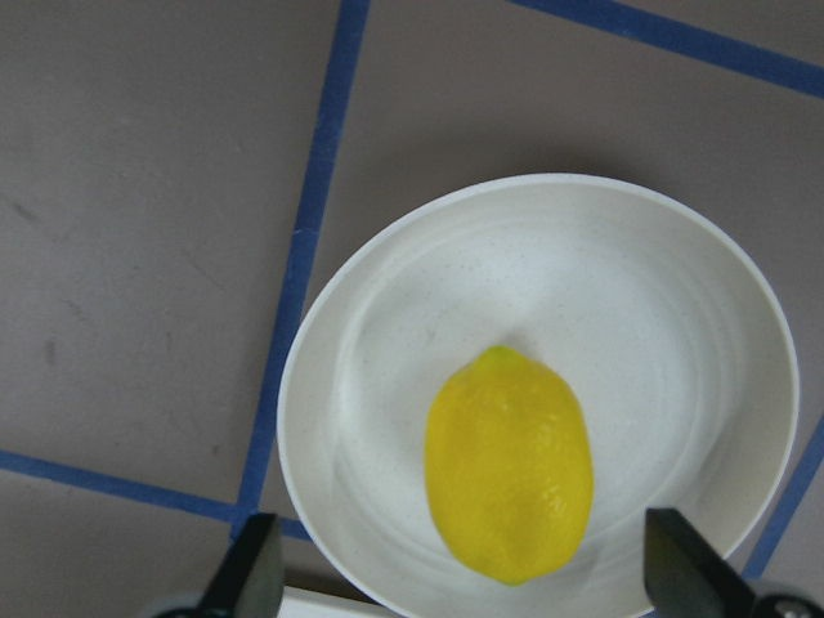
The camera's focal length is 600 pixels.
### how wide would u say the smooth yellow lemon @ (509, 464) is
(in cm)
5.8 centimetres

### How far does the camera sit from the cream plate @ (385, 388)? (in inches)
9.8 inches

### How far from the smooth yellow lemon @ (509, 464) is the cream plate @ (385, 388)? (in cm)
7.3 centimetres

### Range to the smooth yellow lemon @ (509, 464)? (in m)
0.192 metres

